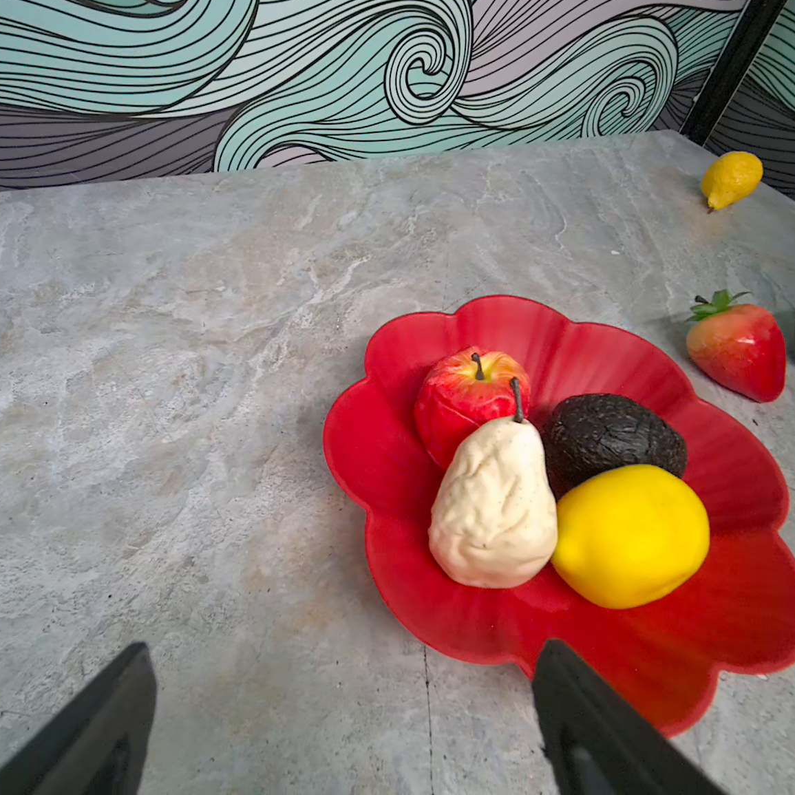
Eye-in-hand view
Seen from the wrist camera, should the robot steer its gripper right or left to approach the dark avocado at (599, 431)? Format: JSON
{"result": "right"}
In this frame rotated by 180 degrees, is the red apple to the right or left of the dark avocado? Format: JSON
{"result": "right"}
